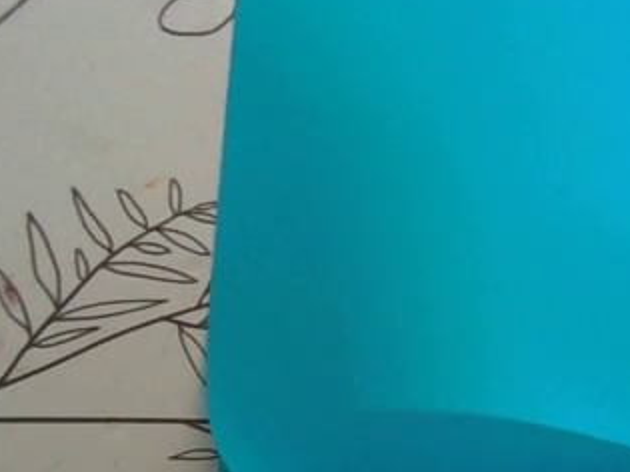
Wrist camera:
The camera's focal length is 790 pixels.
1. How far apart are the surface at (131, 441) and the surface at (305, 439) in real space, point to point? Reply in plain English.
The estimated distance from the surface at (305, 439) to the surface at (131, 441) is 2.0 centimeters.
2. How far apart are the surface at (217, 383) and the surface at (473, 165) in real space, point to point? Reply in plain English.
The surface at (217, 383) and the surface at (473, 165) sit about 4.0 centimeters from each other.
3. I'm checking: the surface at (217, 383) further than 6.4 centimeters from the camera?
yep
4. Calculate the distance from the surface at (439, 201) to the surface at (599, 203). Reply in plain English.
The surface at (439, 201) and the surface at (599, 203) are 2.5 centimeters apart.
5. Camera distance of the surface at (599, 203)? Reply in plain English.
As far as I can tell, the surface at (599, 203) is 10.4 centimeters from the camera.
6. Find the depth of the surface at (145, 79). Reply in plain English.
The surface at (145, 79) appears at a camera distance of 7.9 centimeters.
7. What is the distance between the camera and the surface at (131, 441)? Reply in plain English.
As far as I can tell, the surface at (131, 441) is 8.6 centimeters from the camera.
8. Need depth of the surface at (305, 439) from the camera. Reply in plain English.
The surface at (305, 439) sits 9.3 centimeters from the camera.
